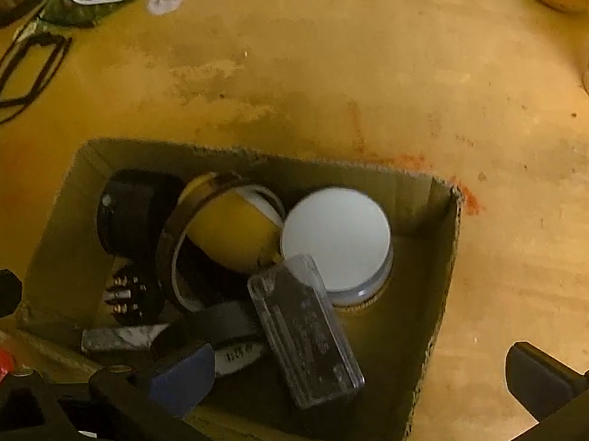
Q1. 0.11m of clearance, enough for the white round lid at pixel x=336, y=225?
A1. yes

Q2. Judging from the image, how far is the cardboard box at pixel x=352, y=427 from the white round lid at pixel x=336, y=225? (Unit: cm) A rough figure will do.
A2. approximately 12cm

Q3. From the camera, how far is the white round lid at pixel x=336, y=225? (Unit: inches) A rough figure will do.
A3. approximately 9in

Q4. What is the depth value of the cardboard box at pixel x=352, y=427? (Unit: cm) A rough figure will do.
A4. approximately 24cm

